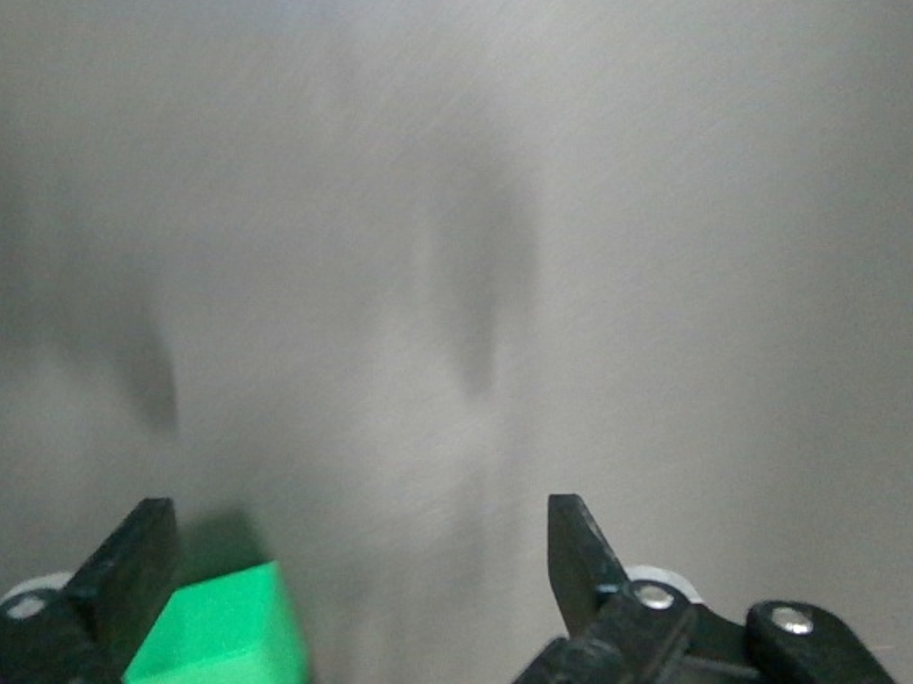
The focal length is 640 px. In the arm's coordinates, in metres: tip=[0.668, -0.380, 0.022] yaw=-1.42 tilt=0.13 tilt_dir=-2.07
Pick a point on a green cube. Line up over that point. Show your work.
Green cube: at (221, 632)
Where the gripper would land: (360, 493)
Gap right in the picture ≈ -0.038 m
Gap up in the picture ≈ -0.023 m
Picture right, in the arm's axes = (cos(yaw), sin(yaw)) = (cos(-1.42), sin(-1.42)) = (0.150, -0.989)
Picture up, in the arm's axes = (-sin(yaw), cos(yaw)) = (0.989, 0.150)
Move = gap right * picture right + gap up * picture up = -0.038 * (0.150, -0.989) + (-0.023) * (0.989, 0.150) = (-0.028, 0.034) m
New position = tip + move = (0.668, -0.380) + (-0.028, 0.034) = (0.640, -0.346) m
Length of the move = sqrt((-0.028)^2 + 0.034^2) = 0.044 m
Lined up to begin with (within 0.02 m)? 0.044 >= 0.02, so no
